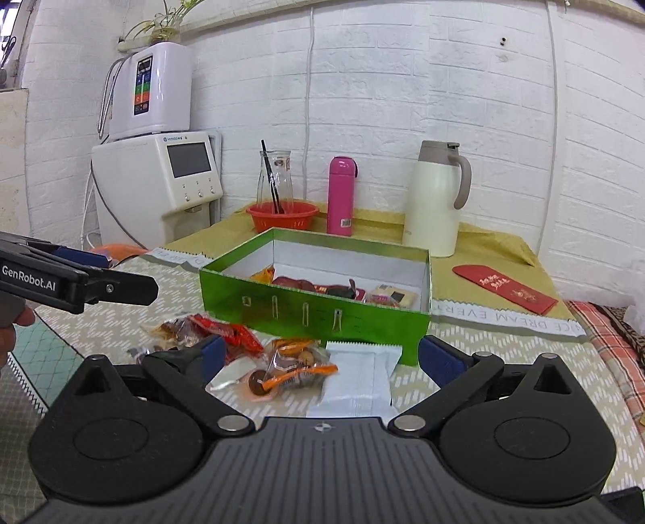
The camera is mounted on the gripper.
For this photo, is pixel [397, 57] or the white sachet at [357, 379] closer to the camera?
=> The white sachet at [357, 379].
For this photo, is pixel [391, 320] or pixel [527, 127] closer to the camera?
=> Pixel [391, 320].
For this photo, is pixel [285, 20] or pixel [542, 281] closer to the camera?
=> Pixel [542, 281].
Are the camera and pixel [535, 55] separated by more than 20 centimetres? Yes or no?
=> Yes.
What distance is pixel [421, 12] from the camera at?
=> 55.1 centimetres.
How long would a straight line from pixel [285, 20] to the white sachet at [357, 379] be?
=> 92.4 centimetres.
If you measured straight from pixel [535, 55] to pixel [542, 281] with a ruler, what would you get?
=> 57.8 centimetres.
